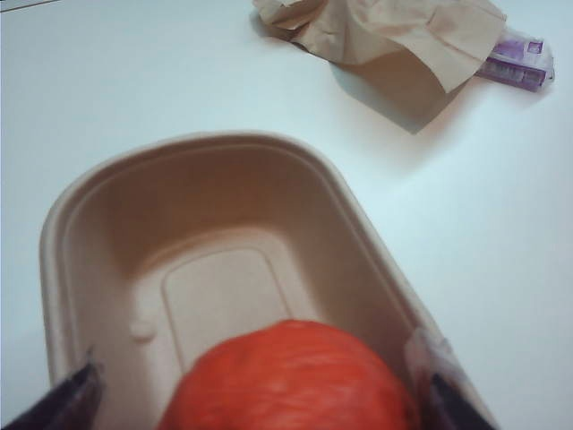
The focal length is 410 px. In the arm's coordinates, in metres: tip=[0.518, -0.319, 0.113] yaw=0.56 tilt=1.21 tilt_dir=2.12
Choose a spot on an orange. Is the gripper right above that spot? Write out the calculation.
Orange: at (292, 376)
Where the gripper would land: (254, 378)
Error right in the picture ≈ 0.009 m
Error up in the picture ≈ -0.001 m
Picture right, in the arm's axes = (cos(yaw), sin(yaw)) = (cos(0.56), sin(0.56)) = (0.847, 0.531)
Picture up, in the arm's axes = (-sin(yaw), cos(yaw)) = (-0.531, 0.847)
Move = error right × picture right + error up × picture up = 0.009 × (0.847, 0.531) + (-0.001) × (-0.531, 0.847) = (0.008, 0.004) m
New position = tip + move = (0.518, -0.319) + (0.008, 0.004) = (0.526, -0.315) m
Distance to move = √(0.008² + 0.004²) = 0.009 m
Lined up (within 0.02 m)? 0.009 < 0.02, so yes
